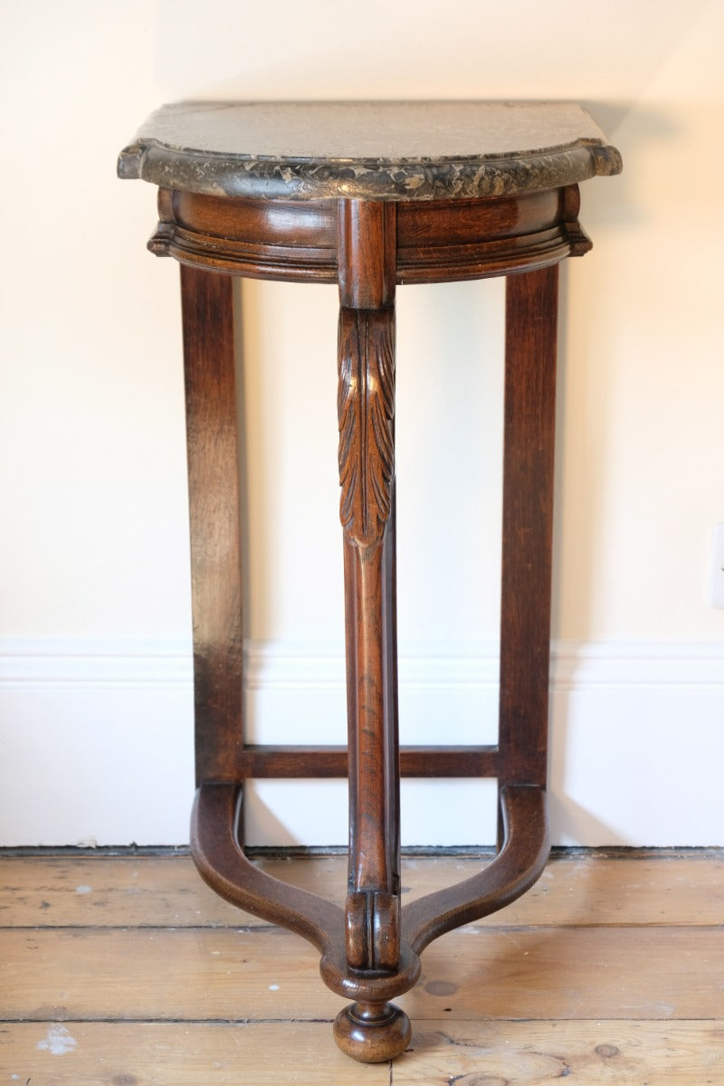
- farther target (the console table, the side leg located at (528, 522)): the side leg
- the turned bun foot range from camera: 1.80m
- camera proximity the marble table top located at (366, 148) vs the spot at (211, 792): the marble table top located at (366, 148)
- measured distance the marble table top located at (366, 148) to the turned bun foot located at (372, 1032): 0.81m
